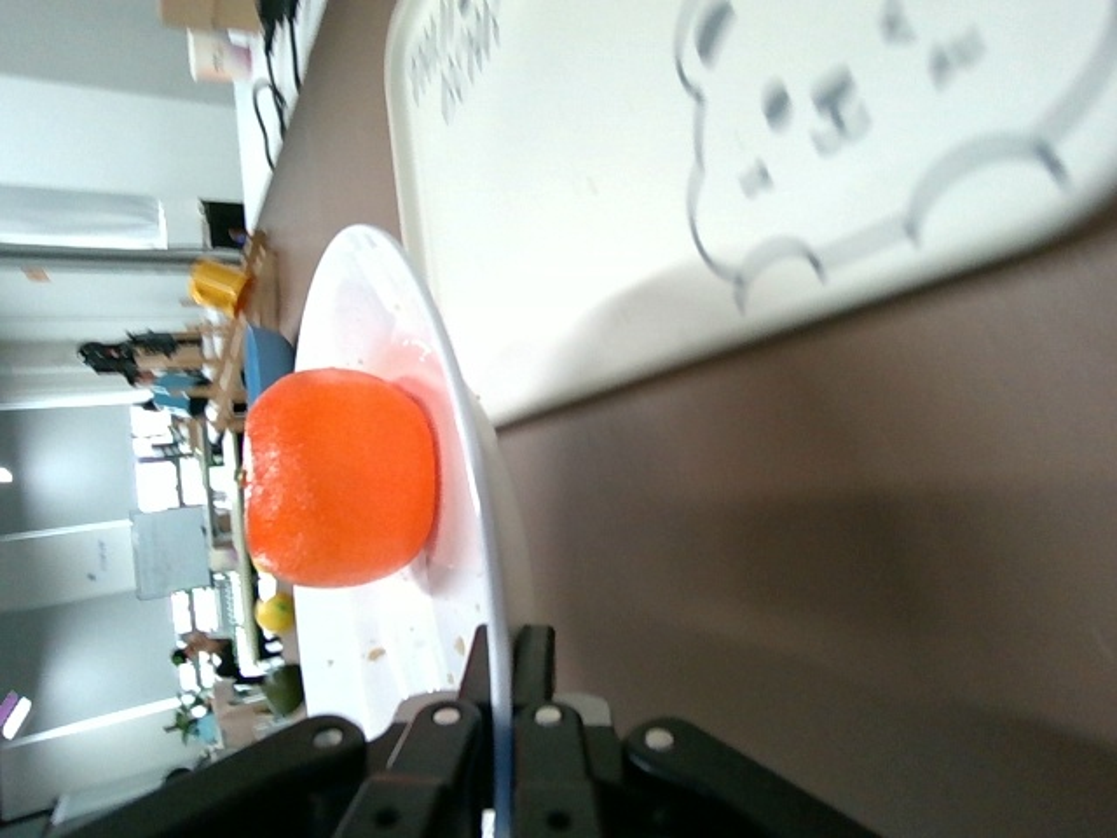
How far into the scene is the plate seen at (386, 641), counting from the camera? 25.4 centimetres.
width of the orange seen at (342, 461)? 5.5 centimetres.
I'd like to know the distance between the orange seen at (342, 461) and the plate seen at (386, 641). 9.0 centimetres.
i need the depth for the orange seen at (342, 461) 19.9 centimetres.
